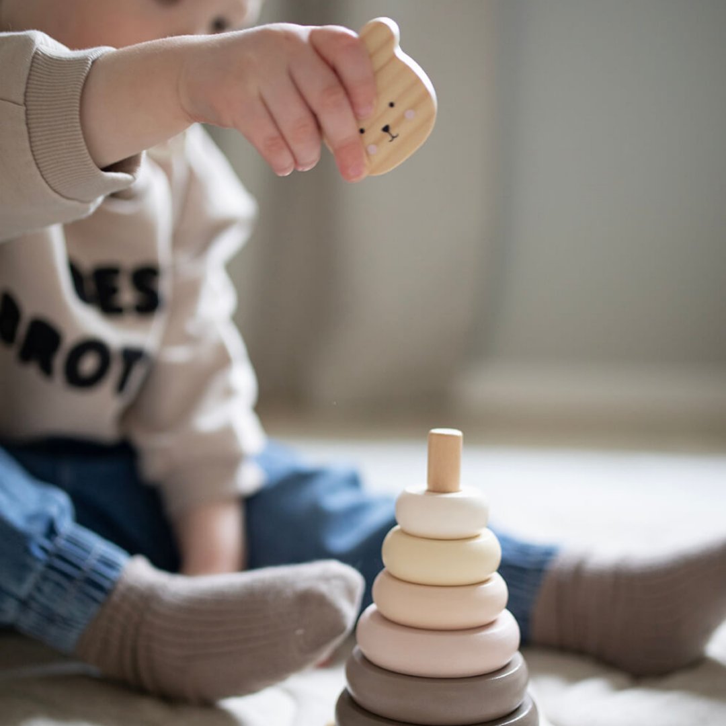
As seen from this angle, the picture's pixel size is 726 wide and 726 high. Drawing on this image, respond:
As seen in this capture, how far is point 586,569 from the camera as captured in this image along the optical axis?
2.33 ft

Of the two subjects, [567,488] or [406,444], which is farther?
[406,444]

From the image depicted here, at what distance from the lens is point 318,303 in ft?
5.76

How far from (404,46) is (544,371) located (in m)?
0.63

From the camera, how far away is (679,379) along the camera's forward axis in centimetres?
170

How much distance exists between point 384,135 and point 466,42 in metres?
1.22

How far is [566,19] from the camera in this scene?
1.68m

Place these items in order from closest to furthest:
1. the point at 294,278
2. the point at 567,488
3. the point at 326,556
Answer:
the point at 326,556 → the point at 567,488 → the point at 294,278

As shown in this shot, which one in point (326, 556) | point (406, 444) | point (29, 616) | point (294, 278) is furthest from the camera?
point (294, 278)

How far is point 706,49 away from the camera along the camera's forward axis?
1.66 meters

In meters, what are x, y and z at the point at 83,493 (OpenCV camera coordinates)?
(-0.23, 0.11, 0.80)

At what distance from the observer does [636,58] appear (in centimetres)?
168

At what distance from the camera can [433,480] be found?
50cm

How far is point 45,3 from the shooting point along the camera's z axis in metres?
0.67

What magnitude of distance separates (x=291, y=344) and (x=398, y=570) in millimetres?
1302

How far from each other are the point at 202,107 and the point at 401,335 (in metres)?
1.27

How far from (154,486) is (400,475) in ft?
1.49

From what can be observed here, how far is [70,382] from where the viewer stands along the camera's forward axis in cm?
82

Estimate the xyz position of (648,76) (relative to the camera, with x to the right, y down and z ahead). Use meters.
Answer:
(0.49, -0.49, 1.68)

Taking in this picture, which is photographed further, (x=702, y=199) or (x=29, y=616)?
(x=702, y=199)

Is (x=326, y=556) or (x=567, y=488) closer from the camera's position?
(x=326, y=556)

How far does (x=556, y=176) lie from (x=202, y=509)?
112cm

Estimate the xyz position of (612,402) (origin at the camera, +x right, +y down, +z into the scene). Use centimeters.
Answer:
(44, 7, 171)
